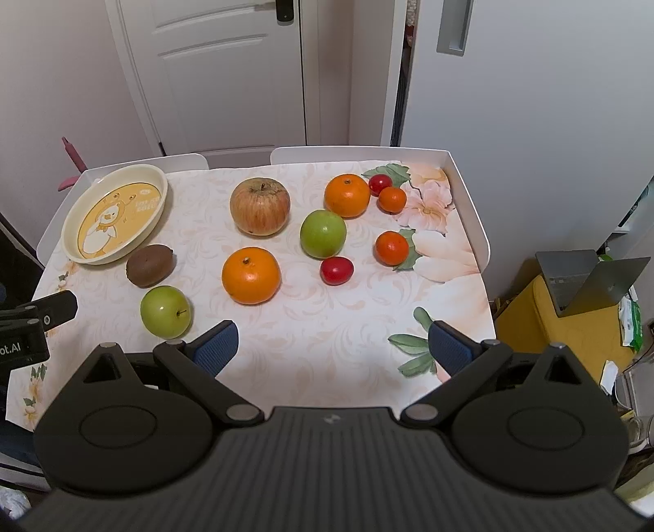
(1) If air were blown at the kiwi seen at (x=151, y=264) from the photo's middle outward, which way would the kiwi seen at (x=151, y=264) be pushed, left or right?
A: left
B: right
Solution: A
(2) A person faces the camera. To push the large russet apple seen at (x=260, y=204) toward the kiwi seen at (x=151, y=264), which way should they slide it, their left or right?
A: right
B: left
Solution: A
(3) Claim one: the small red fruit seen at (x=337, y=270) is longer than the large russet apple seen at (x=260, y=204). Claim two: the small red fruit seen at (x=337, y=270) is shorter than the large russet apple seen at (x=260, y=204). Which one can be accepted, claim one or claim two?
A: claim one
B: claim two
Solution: B
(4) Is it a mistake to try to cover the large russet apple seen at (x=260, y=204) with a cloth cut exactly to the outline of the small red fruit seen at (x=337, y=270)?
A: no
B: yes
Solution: B
